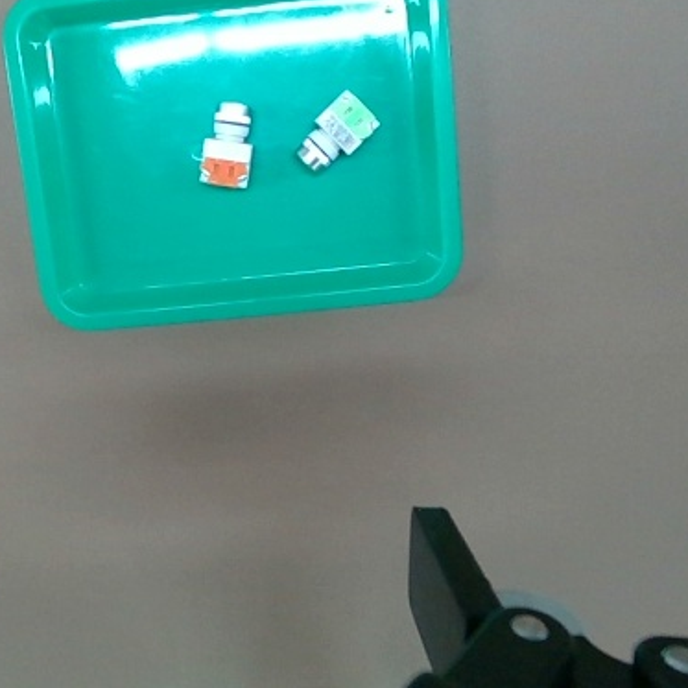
end effector lateral offset to the green tray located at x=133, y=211: Left: 8.3 cm.
gripper-frame up/down to the green tray: Up: 5.9 cm.
